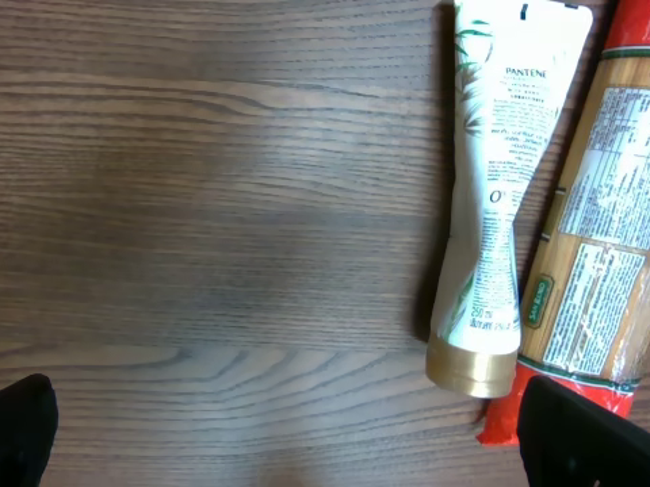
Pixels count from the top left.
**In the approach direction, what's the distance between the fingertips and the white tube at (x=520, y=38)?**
about 17.8 centimetres

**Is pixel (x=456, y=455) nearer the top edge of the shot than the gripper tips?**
no

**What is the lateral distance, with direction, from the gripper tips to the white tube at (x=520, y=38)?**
12.4 centimetres right

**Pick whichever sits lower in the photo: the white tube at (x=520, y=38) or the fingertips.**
the fingertips

